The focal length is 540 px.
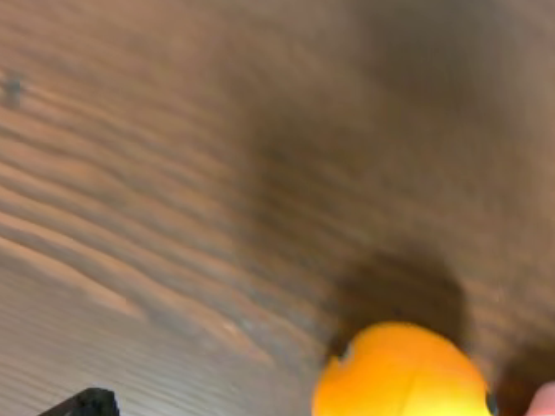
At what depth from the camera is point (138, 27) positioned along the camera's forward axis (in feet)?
0.86

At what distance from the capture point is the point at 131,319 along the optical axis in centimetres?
24.0

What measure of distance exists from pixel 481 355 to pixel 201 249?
138 mm

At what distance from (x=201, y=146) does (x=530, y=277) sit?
0.17 metres

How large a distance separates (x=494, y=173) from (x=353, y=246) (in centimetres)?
7.9

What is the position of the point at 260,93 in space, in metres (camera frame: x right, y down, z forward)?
(-0.007, -0.054, 0.259)

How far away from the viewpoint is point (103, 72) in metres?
0.26

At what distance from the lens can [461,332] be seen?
0.791ft

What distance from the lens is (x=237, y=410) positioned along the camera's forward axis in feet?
0.77

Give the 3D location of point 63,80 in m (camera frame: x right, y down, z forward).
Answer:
(-0.095, -0.057, 0.258)

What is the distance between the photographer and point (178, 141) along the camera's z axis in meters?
0.25

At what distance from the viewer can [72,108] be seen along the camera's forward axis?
0.26m

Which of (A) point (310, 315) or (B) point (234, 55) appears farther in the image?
(B) point (234, 55)

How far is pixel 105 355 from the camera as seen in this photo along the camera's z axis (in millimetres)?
238

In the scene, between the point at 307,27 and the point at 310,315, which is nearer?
the point at 310,315

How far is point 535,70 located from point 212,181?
0.564ft

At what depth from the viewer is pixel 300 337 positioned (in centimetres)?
24.0

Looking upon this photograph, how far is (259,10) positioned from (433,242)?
0.14 meters

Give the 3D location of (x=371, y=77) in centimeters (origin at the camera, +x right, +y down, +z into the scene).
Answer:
(4.7, -6.4, 26.2)

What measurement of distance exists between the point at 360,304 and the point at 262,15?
0.14 meters
